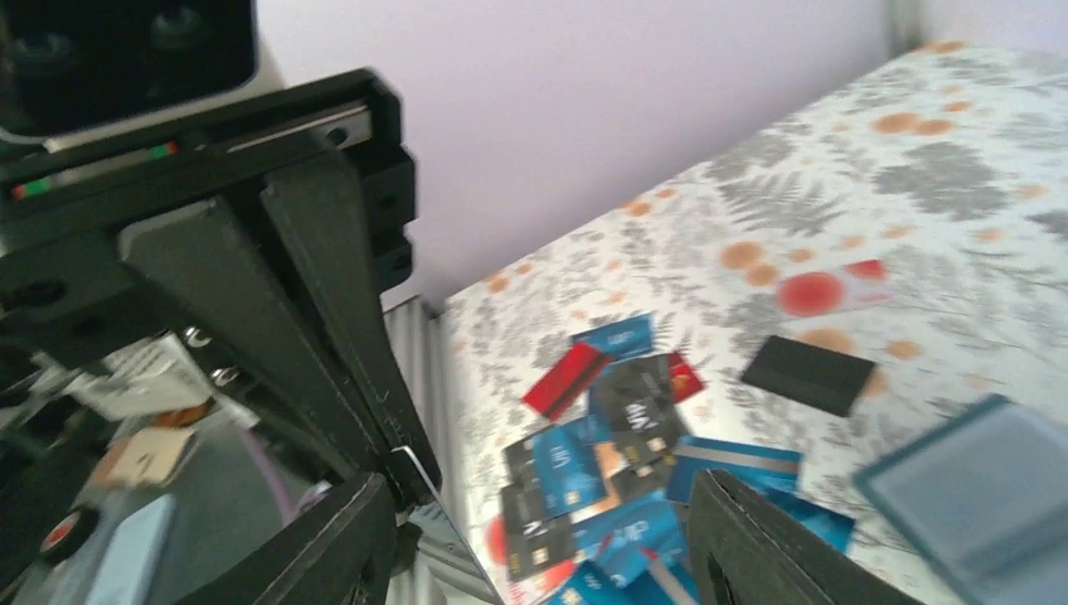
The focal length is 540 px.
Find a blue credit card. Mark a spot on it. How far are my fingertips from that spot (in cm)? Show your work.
Where the fingertips would meet: pixel (547, 499), depth ≈ 9.5 cm
Blue credit card: pixel (566, 459), depth ≈ 44.9 cm
Ahead = object depth − fingertip depth = 44.9 − 9.5 = 35.4 cm
Right of the fingertips ≈ 2.3 cm
Down from the fingertips ≈ 9.2 cm
Straight-line distance = √(ahead² + right² + down²) = √(35.4² + 2.3² + 9.2²) = 36.6 cm
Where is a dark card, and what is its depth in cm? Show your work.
Location: (818, 377)
Opposite edges: (756, 355), (860, 390)
Size in the image = √((860 − 756)² + (390 − 355)²) = 110 px
Actual size ≈ 7.8 cm
Depth = focal length × actual size ÷ size in the image = 540 × 7.8 ÷ 110 = 38.3 cm
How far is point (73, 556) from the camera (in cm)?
66.3
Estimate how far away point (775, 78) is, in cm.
68.9
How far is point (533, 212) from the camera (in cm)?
72.8
